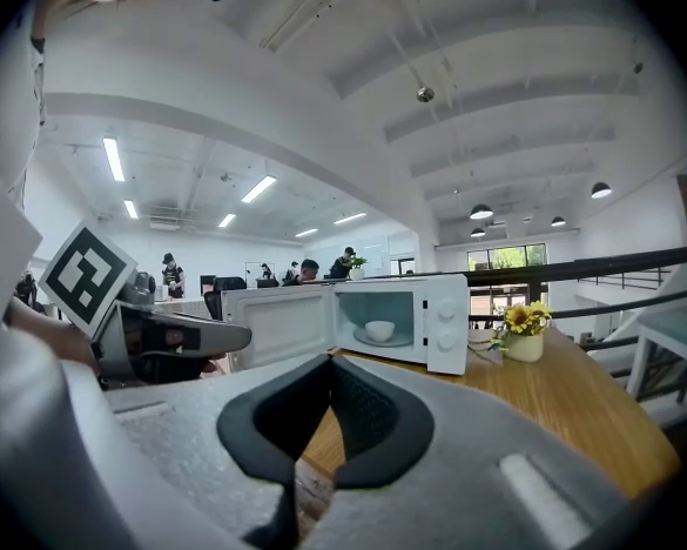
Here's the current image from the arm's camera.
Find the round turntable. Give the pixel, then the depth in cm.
361,339, 60 cm

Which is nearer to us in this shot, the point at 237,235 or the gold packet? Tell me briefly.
This photo doesn't show any gold packet.

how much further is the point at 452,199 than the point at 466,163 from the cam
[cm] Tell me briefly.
By about 131 cm.

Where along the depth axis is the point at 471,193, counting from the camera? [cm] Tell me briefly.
404 cm.

